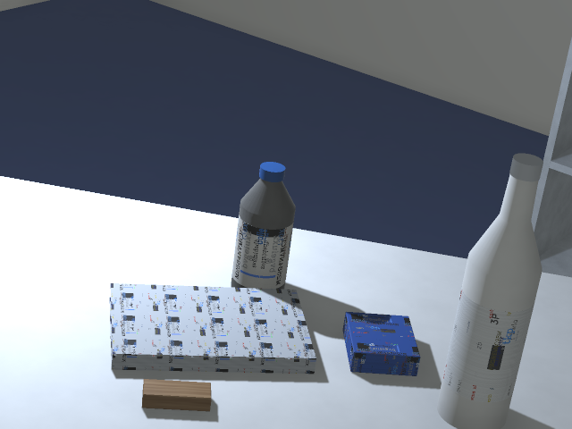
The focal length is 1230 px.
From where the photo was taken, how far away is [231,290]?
1.469 meters

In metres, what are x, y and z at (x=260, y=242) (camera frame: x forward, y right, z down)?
(1.459, -0.030, 0.033)

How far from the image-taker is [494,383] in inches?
50.03

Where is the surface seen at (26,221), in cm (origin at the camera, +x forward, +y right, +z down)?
(160.7, -33.8, 0.9)

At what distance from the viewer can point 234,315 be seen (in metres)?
1.418

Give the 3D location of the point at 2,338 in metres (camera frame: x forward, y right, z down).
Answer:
(1.353, -0.311, 0.136)

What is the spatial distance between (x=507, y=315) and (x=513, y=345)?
0.040 meters

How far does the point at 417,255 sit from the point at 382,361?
0.312m

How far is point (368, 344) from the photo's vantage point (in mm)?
1381

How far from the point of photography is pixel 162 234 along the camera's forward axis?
1.619 m

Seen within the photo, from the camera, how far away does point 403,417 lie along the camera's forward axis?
1.307m

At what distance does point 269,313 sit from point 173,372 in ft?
0.499

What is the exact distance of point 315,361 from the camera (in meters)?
1.356

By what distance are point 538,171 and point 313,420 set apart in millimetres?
349

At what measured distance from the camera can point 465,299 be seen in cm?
125.5

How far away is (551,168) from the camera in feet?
8.724

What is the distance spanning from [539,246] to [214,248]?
1.371 meters

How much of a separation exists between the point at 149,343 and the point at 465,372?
0.342 meters
